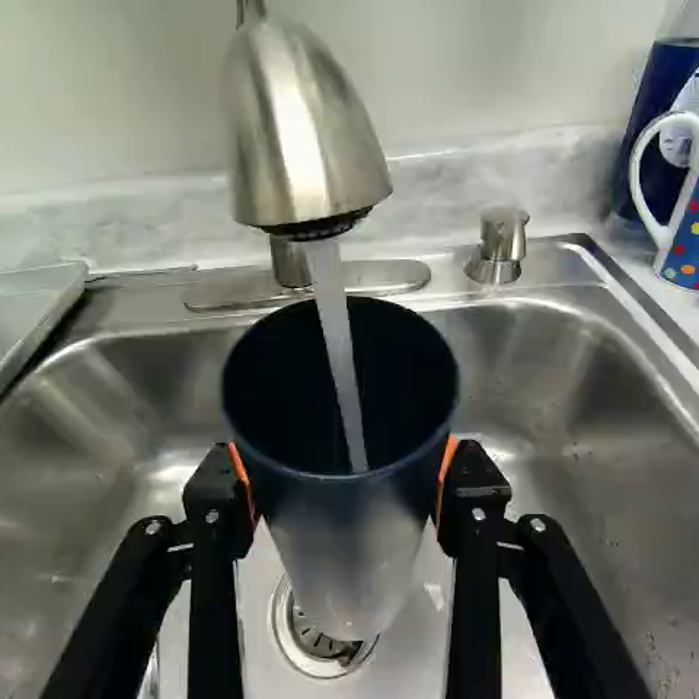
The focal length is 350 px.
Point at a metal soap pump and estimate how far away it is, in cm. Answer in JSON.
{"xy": [500, 245], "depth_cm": 33.5}
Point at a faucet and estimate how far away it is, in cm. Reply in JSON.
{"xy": [305, 139], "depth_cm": 9.5}
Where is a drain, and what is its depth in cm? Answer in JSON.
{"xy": [316, 647], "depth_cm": 33.9}
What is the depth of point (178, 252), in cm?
42.3
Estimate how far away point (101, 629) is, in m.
0.088
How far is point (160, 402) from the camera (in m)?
0.409
